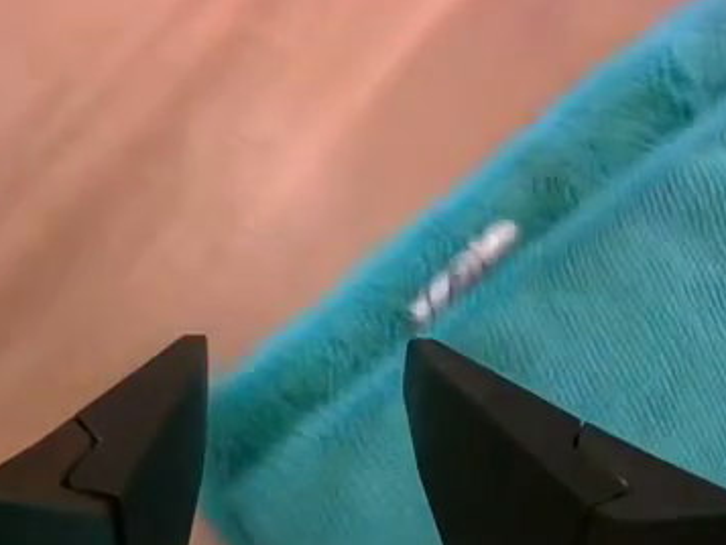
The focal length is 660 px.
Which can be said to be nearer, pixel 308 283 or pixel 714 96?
pixel 308 283

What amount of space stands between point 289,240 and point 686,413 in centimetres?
10.5

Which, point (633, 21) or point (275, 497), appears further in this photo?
point (633, 21)

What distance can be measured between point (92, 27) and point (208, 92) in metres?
0.024

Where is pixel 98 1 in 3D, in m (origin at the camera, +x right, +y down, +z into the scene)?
(-0.048, -0.049, 0.112)

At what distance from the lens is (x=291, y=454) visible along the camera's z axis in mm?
126

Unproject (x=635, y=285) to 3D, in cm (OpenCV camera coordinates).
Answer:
(6.2, 0.3, 16.4)

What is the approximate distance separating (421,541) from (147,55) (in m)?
0.109

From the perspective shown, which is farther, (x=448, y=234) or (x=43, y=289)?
(x=448, y=234)

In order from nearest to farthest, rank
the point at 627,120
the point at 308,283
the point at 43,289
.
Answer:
the point at 43,289
the point at 308,283
the point at 627,120

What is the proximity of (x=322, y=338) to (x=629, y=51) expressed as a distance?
105 mm

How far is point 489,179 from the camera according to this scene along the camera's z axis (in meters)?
0.149

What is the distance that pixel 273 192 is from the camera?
12.7cm

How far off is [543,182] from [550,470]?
0.324 ft

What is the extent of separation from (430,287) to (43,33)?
89 millimetres

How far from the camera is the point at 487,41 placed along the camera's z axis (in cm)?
15.1

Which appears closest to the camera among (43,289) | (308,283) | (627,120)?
(43,289)

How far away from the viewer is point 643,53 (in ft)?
0.558

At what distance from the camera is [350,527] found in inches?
5.13

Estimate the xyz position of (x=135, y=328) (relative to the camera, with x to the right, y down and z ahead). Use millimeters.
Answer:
(-41, 10, 113)

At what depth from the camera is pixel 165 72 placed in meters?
0.117

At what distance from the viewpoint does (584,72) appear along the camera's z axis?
0.164 m

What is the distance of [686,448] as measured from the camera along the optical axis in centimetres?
16.7
